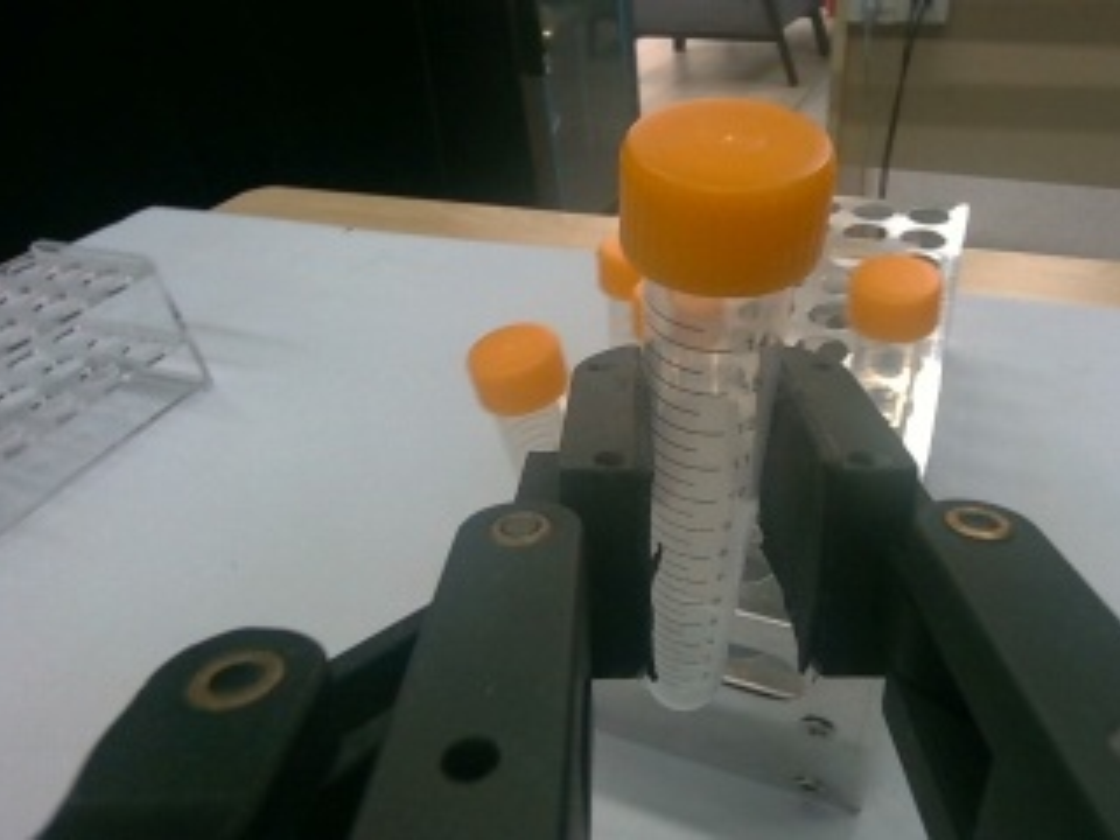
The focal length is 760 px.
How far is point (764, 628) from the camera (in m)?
0.173
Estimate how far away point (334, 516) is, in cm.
31.3
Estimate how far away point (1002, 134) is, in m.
1.375
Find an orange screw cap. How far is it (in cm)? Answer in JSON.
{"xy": [894, 278], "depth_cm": 17.1}
